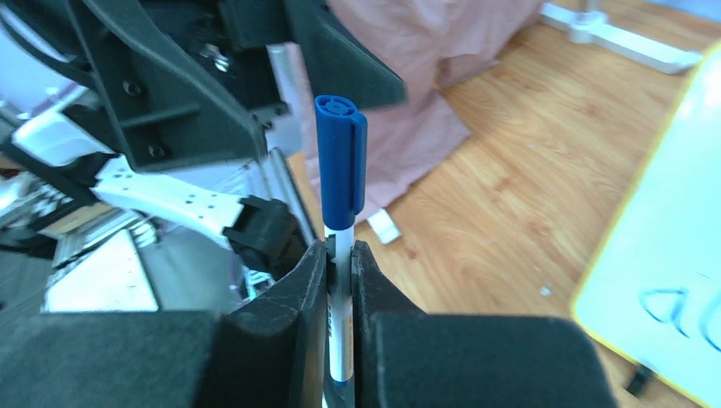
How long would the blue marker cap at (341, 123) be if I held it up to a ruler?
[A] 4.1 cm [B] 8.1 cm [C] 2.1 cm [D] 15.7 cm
A
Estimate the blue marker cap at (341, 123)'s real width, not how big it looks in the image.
1.3 cm.
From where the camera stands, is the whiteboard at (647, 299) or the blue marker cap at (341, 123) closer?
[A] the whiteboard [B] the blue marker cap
B
